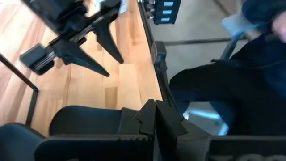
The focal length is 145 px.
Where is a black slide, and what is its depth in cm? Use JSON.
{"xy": [85, 120], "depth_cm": 27.3}
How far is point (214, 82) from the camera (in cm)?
55.2
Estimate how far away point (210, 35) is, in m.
1.728
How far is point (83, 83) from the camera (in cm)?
35.6
